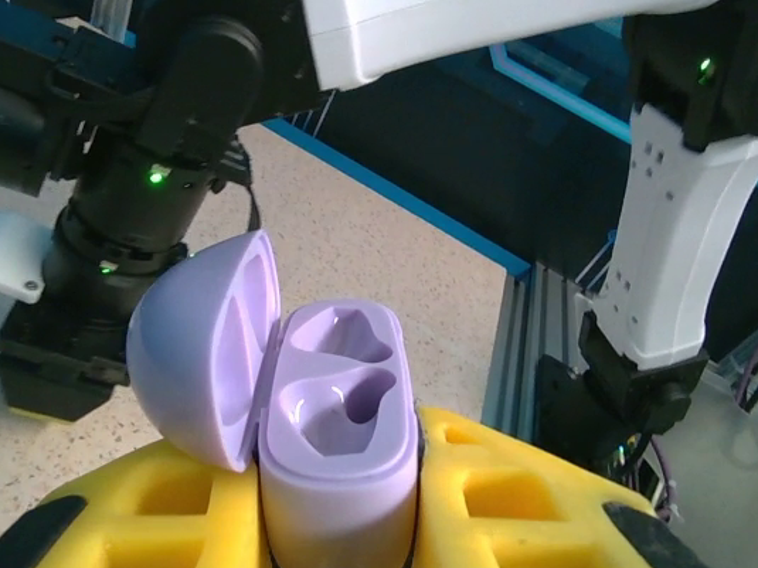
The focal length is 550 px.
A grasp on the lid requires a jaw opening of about 2.0 centimetres.
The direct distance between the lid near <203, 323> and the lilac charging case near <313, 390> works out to 2.0 centimetres.
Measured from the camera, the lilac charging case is 7.6 centimetres away.
